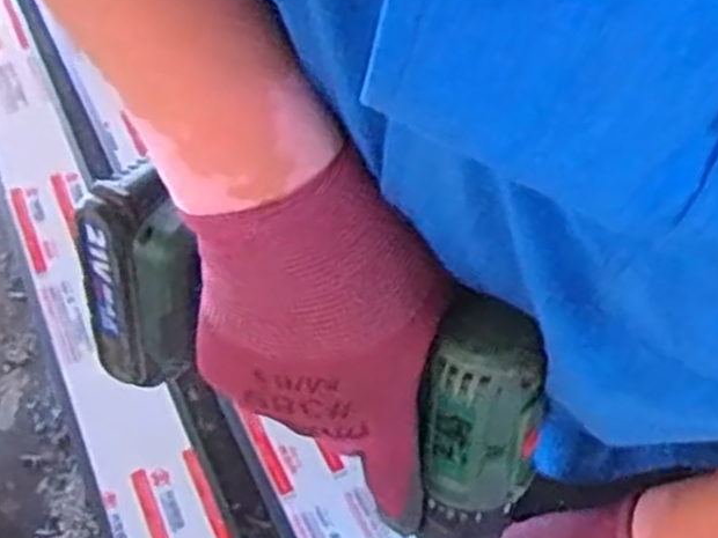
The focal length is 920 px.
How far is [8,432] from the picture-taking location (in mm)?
644

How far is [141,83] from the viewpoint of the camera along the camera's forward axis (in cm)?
33.2

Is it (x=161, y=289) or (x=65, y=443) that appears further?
(x=65, y=443)

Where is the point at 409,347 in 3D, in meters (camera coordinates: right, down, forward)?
(0.019, 0.030, 0.358)

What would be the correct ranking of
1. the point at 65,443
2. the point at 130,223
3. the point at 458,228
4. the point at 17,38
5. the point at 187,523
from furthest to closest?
the point at 17,38 > the point at 65,443 > the point at 187,523 > the point at 130,223 > the point at 458,228

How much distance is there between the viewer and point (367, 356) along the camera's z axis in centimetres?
35.1

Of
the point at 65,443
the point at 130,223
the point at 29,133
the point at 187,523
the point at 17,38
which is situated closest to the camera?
the point at 130,223

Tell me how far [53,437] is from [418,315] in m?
0.384

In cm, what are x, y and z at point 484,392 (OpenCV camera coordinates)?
(4.8, 4.8, 35.9)

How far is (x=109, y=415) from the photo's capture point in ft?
2.018

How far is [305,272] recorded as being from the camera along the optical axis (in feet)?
1.111

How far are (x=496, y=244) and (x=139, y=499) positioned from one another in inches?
14.03

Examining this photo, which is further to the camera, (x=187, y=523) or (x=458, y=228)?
(x=187, y=523)

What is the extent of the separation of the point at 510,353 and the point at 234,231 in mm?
114

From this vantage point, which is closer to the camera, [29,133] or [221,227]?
[221,227]

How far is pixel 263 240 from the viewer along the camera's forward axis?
335mm

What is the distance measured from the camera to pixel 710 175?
8.60 inches

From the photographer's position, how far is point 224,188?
1.089ft

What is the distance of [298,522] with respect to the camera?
567 mm

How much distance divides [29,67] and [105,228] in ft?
1.767

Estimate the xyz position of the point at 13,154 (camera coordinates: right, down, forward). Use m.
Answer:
(-0.303, -0.100, 0.795)

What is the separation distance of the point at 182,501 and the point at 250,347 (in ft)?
0.841

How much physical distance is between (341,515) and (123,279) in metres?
0.228
